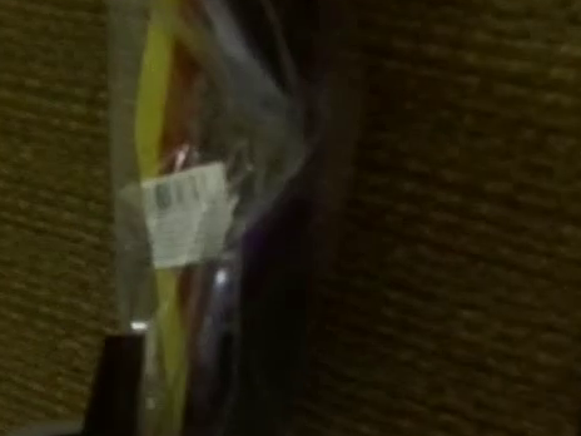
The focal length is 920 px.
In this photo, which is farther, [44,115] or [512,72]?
[44,115]

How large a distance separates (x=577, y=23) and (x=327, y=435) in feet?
0.301

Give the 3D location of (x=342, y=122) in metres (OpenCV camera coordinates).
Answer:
(0.009, -0.017, 0.173)

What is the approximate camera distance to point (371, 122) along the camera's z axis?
180 millimetres

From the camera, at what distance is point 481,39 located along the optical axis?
168 millimetres

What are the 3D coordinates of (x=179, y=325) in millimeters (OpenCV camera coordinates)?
(-20, 19, 163)

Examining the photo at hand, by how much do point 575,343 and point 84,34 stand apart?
125mm

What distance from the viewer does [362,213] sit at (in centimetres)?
18.3

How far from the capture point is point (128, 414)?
128mm

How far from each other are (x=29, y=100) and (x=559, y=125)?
126 millimetres

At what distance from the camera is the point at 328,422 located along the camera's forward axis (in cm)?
19.0

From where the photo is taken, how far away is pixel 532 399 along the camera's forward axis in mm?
170

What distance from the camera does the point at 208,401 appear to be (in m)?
0.164

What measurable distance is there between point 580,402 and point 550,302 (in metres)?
0.018

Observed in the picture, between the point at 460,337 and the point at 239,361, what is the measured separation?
0.138 feet

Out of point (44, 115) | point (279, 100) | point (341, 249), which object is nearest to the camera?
point (279, 100)

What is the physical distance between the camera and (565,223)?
16.4cm

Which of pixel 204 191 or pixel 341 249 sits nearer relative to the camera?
pixel 204 191

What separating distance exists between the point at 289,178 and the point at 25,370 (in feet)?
0.357

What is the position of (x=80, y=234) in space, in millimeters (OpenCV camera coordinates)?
(-51, 4, 220)

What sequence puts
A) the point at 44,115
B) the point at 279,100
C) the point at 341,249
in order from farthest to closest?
the point at 44,115 → the point at 341,249 → the point at 279,100

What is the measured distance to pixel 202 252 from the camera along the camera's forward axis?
0.534 ft

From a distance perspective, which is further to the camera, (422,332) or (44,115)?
(44,115)
